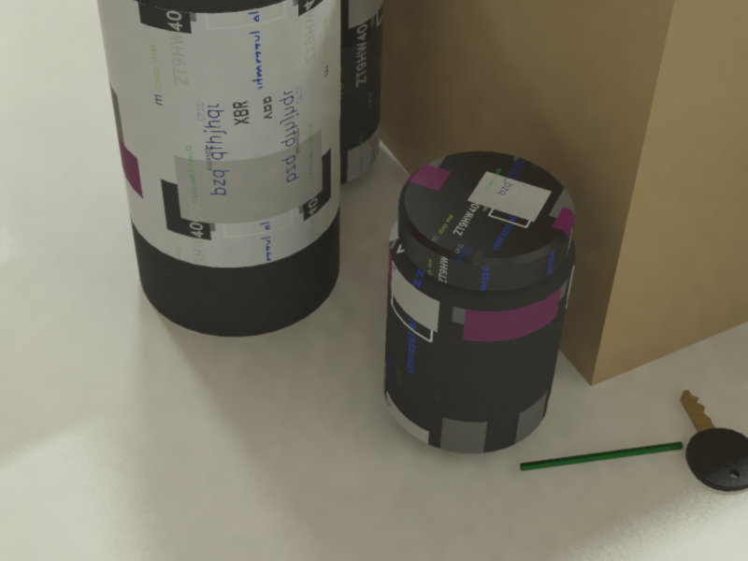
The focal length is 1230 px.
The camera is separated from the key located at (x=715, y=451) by 0.472 m.
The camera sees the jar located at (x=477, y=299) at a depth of 0.412 m.
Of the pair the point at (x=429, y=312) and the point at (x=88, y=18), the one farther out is the point at (x=88, y=18).
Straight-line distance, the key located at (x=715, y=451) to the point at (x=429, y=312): 0.134 m.
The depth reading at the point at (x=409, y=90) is 0.564 m.
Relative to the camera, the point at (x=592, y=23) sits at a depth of 0.417 m.
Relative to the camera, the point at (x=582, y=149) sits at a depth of 0.448 m.
